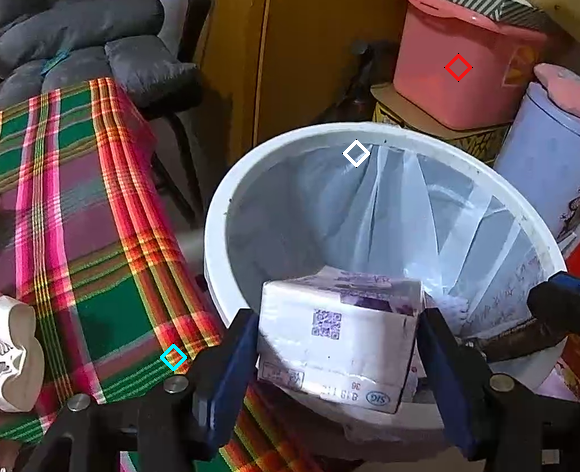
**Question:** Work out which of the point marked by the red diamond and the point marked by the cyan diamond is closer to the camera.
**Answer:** the point marked by the cyan diamond

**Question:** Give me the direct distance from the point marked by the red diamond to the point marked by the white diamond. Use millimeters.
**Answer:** 306 mm

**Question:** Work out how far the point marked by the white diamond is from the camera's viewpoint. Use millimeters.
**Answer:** 284 mm

